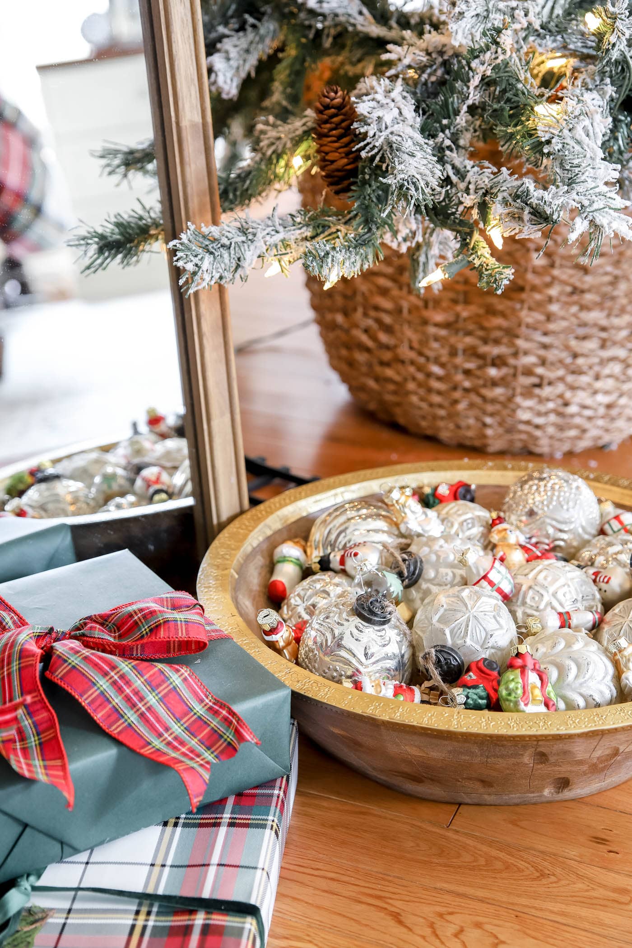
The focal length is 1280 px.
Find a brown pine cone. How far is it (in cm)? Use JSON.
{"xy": [336, 139], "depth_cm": 103.5}
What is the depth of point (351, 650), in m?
0.938
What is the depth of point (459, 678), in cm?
94.4
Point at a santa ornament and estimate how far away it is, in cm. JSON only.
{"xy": [526, 685], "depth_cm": 90.1}
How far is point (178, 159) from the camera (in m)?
0.987
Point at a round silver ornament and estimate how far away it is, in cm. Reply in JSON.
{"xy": [355, 643], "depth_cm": 93.9}
